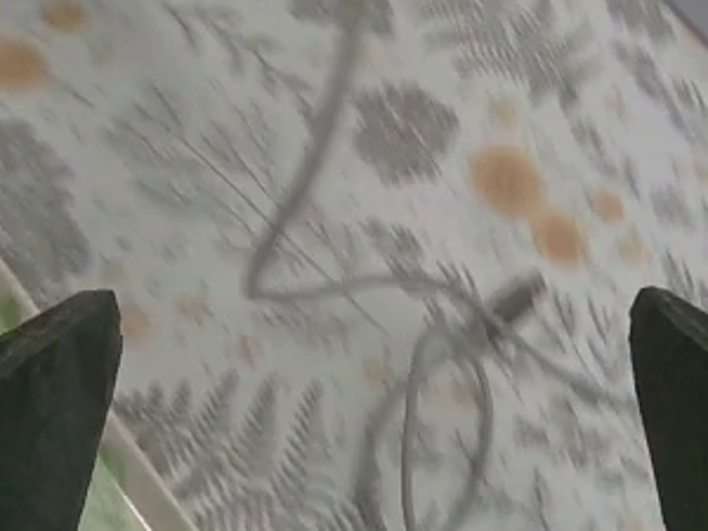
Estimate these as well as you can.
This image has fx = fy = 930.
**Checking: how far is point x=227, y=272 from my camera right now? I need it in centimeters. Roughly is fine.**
Around 43 centimeters

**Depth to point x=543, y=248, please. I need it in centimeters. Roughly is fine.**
Around 47 centimeters

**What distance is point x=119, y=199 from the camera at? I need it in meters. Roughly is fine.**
Around 0.43 meters

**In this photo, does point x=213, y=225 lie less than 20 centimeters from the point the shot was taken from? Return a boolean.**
False

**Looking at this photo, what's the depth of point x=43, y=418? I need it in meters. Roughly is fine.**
Around 0.12 meters

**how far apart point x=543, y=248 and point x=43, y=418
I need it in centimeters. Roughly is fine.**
Around 38 centimeters

